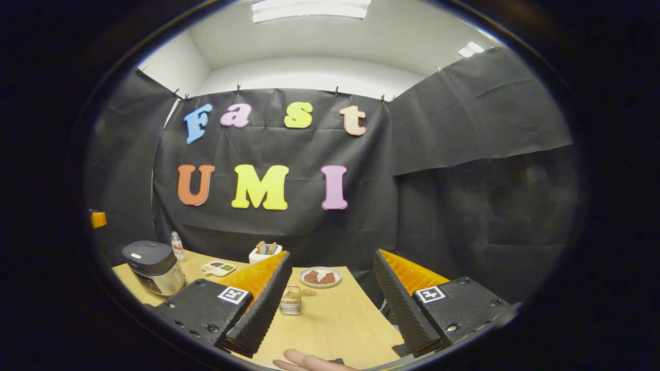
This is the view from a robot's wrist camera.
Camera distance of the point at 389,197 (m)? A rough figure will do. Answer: 1.06 meters or so.
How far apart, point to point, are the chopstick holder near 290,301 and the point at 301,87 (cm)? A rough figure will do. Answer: It's about 146 centimeters.
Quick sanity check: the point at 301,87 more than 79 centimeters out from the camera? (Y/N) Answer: Y.
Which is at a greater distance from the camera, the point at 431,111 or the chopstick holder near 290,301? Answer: The point at 431,111 is farther.
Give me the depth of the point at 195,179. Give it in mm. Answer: 806 millimeters or so.
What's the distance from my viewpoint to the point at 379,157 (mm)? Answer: The point at 379,157 sits about 1099 millimeters away.
